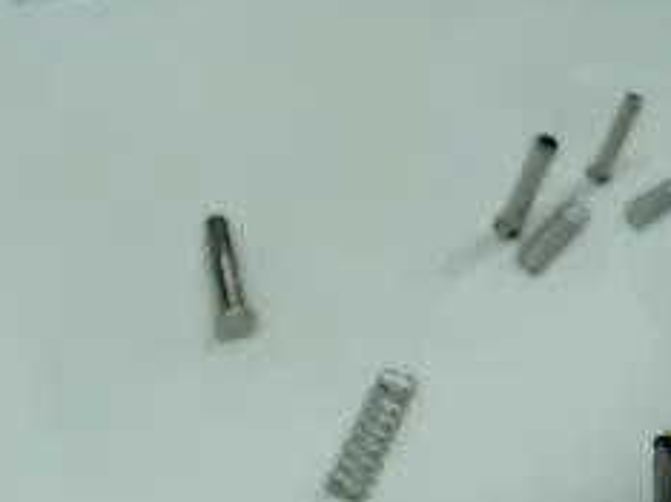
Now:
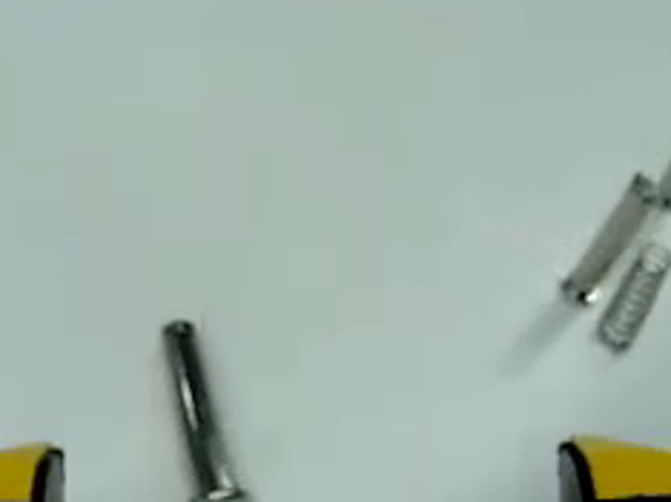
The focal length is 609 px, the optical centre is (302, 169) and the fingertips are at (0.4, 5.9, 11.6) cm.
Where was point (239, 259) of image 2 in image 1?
[265, 191]
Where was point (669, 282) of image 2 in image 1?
[586, 233]
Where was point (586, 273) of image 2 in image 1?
[511, 215]
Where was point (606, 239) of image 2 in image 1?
[523, 187]
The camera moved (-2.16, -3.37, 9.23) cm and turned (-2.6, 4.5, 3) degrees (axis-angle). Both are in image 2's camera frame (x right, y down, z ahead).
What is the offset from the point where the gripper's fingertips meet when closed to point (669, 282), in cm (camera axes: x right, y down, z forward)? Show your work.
Same point in image 1: (586, 233)
Lens distortion: too large to triangulate
Estimated depth ≈ 22.1 cm
Right of the camera ≈ 15.5 cm
Down from the camera ≈ 4.8 cm
From the fingertips = (right, down, depth) − fingertips = (15.5, 4.8, 22.1) − (0.4, 5.9, 11.6) = (15.1, -1.1, 10.5) cm
Between the fingers? no
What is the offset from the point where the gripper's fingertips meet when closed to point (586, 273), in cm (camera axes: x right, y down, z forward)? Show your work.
Same point in image 1: (511, 215)
Lens distortion: too large to triangulate
Estimated depth ≈ 20.1 cm
Right of the camera ≈ 10.3 cm
Down from the camera ≈ 3.8 cm
From the fingertips = (right, down, depth) − fingertips = (10.3, 3.8, 20.1) − (0.4, 5.9, 11.6) = (9.9, -2.1, 8.5) cm
Between the fingers? no
